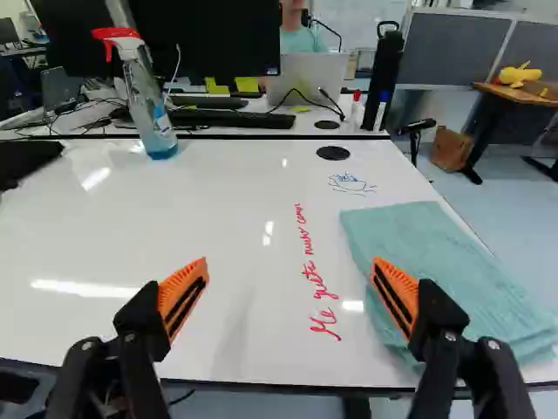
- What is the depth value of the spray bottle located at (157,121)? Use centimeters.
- Somewhere near 43.8 centimeters.
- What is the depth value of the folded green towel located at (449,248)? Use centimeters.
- Somewhere near 29.2 centimeters.
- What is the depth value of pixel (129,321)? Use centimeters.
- Somewhere near 10.4 centimeters.
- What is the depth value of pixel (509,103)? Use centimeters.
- Somewhere near 157.6 centimeters.
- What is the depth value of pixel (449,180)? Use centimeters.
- Somewhere near 189.1 centimeters.
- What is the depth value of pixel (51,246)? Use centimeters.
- Somewhere near 28.9 centimeters.
